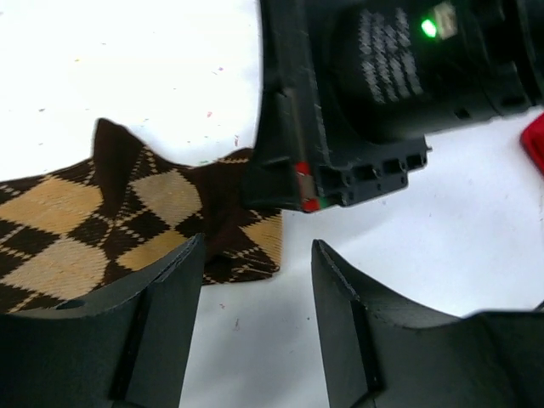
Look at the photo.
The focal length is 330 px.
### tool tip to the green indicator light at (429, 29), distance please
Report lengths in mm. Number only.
102

